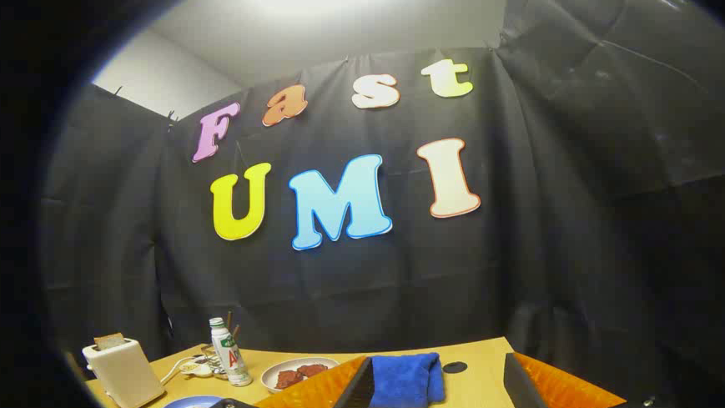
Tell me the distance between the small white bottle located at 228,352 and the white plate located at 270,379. roughly 128 millimeters
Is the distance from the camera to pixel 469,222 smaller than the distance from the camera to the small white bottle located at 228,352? Nope.
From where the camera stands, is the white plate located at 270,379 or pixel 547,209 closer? The white plate located at 270,379, by the look of it.
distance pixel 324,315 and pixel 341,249 I get 253 millimeters.
